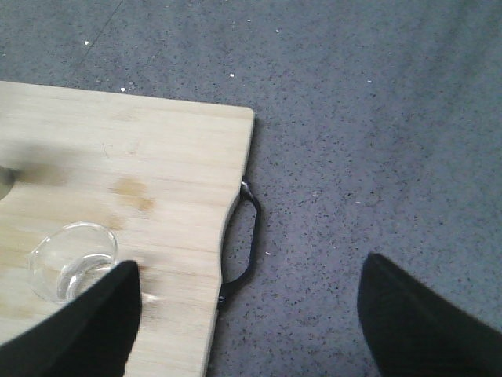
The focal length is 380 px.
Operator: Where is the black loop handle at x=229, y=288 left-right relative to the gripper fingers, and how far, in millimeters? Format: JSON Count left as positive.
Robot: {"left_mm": 16}
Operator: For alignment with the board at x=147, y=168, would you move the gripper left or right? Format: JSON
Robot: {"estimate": "left"}
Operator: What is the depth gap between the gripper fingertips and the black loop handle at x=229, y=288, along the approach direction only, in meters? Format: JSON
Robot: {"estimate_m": 0.134}
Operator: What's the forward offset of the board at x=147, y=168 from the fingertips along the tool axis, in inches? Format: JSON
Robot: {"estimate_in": 8.6}
